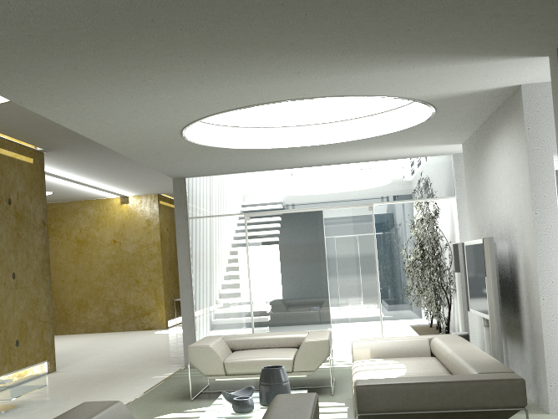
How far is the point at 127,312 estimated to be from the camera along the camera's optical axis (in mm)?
17776

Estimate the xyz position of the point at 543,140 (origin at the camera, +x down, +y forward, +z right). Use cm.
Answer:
(-56, 628, 216)

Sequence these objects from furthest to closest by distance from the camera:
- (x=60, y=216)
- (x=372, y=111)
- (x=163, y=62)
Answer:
(x=60, y=216) > (x=372, y=111) > (x=163, y=62)

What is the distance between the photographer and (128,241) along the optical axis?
17904 millimetres

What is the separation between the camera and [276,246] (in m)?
10.4

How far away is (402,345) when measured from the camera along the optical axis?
7.05m

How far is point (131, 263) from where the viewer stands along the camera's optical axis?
17.9 metres

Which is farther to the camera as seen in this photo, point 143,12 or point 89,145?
point 89,145

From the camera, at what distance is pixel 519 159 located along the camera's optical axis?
6.57 m

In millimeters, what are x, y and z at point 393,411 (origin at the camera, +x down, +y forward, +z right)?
(1239, 4581, 704)

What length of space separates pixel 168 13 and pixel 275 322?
22.7ft

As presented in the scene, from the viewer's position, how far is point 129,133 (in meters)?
7.02

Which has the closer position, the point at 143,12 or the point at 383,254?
the point at 143,12

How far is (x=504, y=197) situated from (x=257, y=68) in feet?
10.6

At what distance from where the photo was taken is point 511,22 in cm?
459

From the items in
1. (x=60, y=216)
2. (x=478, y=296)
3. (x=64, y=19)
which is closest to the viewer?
(x=64, y=19)

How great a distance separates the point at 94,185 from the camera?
606 inches

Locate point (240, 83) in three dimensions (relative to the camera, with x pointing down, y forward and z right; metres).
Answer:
(-0.93, 5.48, -0.29)

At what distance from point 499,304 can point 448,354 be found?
0.93 metres

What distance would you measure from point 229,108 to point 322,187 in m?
4.28

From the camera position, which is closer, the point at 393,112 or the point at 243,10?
the point at 243,10

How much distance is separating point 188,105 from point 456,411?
10.3 feet

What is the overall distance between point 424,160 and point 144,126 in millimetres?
4786
